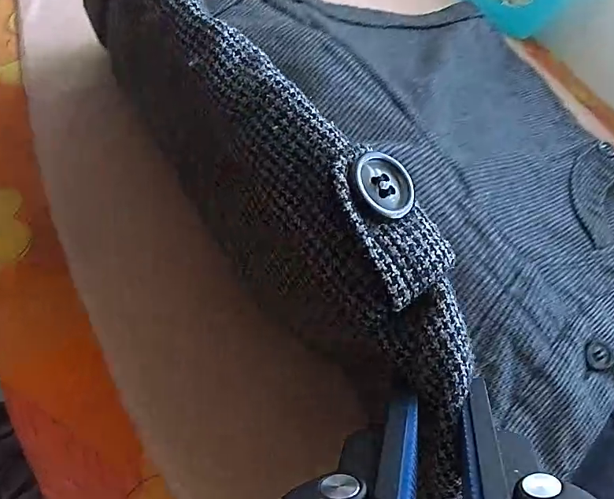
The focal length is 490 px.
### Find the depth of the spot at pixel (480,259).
It's about 24.1 centimeters away.

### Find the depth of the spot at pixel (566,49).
It's about 53.9 centimeters away.

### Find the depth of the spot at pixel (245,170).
It's about 13.2 centimeters away.

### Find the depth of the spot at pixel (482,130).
It's about 33.2 centimeters away.

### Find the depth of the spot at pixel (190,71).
It's about 14.0 centimeters away.

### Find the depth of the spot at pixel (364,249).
It's about 10.9 centimeters away.

